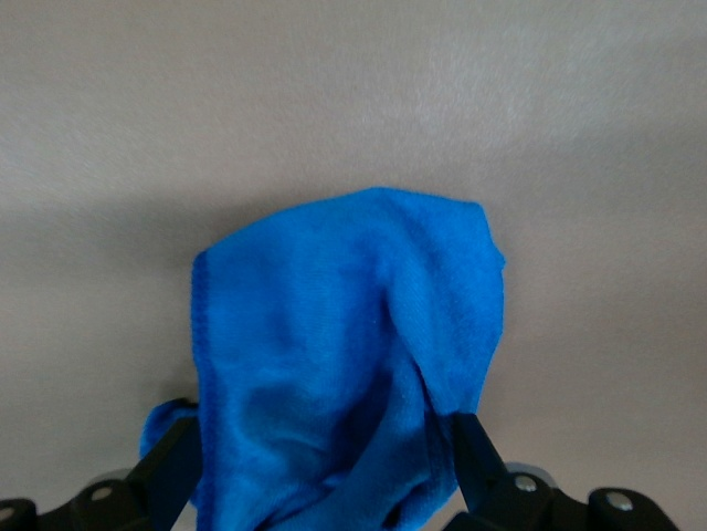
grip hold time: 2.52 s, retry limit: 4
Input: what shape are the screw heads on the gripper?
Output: they look round.
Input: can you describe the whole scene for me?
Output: a crumpled blue cloth sits between two dark gripper fingers at the bottom of the view. behind it is a plain greyish-beige surface with soft shadows and nothing else on it.
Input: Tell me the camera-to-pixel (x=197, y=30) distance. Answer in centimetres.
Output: 14.3
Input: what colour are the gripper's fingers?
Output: the gripper's fingers are black.
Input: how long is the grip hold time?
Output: 2.52 s
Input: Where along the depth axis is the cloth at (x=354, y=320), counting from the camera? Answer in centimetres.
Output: 14.0
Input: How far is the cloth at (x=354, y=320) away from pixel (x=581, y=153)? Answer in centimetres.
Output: 10.2
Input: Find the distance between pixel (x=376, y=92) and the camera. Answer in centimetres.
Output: 14.8
